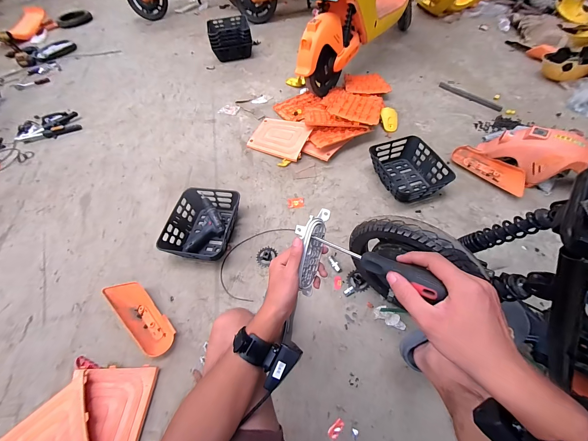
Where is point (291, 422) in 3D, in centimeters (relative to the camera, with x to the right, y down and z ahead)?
(-0.7, 58.2, 72.5)

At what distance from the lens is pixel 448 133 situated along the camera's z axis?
1.40 metres

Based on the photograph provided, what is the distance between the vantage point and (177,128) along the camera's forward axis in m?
1.56

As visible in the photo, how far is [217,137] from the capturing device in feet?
4.90

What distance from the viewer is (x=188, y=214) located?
1.13 metres

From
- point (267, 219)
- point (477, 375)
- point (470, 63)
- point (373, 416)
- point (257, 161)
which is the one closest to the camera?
point (477, 375)

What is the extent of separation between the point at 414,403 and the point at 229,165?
127.2 cm

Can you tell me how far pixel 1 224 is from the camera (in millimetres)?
1245

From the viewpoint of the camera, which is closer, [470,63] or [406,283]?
[406,283]

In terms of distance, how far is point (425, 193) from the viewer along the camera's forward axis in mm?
1097

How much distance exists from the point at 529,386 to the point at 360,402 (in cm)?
66.5

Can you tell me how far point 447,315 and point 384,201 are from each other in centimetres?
95.5

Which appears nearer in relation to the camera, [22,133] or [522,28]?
[22,133]

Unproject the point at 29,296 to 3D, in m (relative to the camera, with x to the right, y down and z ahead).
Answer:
(-1.062, 0.304, 1.011)

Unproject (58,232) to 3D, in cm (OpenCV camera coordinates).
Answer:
(-109.5, 5.6, 117.2)

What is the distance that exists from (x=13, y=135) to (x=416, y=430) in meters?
2.64

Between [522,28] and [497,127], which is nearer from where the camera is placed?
[497,127]

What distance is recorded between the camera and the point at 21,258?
1.10 meters

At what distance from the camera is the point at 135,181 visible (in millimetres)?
1326

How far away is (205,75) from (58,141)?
1078mm

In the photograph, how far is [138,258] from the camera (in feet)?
3.58

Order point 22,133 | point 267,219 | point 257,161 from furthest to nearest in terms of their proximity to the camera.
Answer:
point 22,133
point 257,161
point 267,219

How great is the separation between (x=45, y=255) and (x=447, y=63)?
8.872 feet
